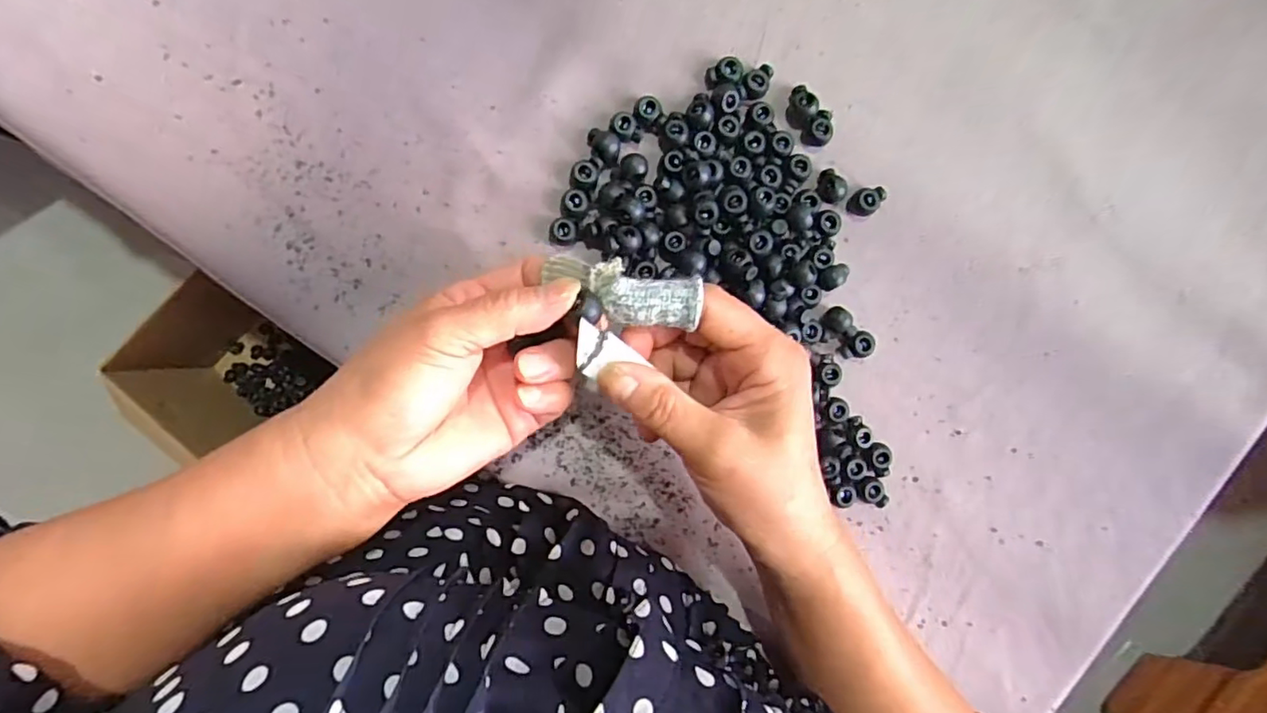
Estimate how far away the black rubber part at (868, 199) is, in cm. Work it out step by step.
Endpoints: (847, 200), (884, 200)
Real span ≈ 2.2 cm
Span in the image = 884 − 847 = 37 px
Focal length ≈ 590 px
Distance = focal length × real span / span in the image = 590 × 2.2 / 37 = 35.1 cm
